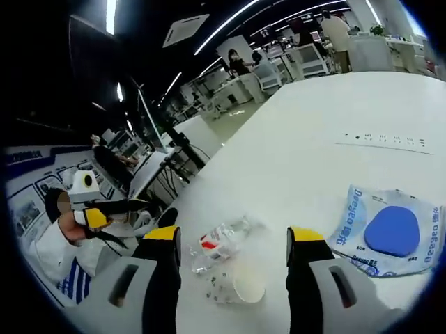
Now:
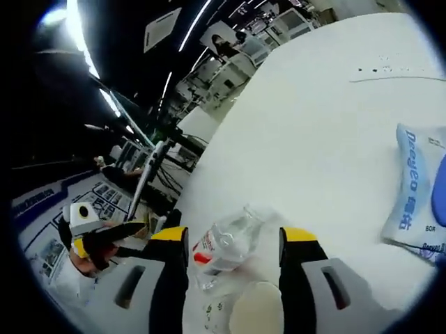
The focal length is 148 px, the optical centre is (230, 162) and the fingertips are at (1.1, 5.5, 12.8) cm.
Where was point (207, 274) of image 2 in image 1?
[210, 257]
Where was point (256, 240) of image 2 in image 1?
[246, 240]
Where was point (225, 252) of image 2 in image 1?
[228, 242]
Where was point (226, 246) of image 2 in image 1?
[229, 238]
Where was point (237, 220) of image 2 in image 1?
[234, 224]
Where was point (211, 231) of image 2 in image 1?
[219, 227]
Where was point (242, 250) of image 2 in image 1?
[238, 244]
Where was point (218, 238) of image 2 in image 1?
[225, 232]
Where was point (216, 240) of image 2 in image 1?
[223, 233]
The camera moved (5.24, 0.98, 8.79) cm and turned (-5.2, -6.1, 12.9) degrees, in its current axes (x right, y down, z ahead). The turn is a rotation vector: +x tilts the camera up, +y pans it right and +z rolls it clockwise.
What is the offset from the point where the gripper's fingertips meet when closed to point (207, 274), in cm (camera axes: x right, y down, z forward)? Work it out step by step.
In image 1: (210, 257)
Lens distortion: too large to triangulate
Estimated depth ≈ 14.1 cm
Right of the camera ≈ -2.9 cm
Down from the camera ≈ 13.8 cm
Offset = (right, down, depth) - fingertips = (-2.9, 13.8, 14.1) - (1.1, 5.5, 12.8) = (-4.0, 8.3, 1.3) cm
Between the fingers? no
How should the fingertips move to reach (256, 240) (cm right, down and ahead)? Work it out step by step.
In image 1: (246, 240)
Lens distortion: too large to triangulate
Estimated depth ≈ 15.9 cm
Right of the camera ≈ 3.1 cm
Down from the camera ≈ 9.4 cm
Offset = (right, down, depth) - fingertips = (3.1, 9.4, 15.9) - (1.1, 5.5, 12.8) = (2.0, 3.9, 3.1) cm
Between the fingers? no
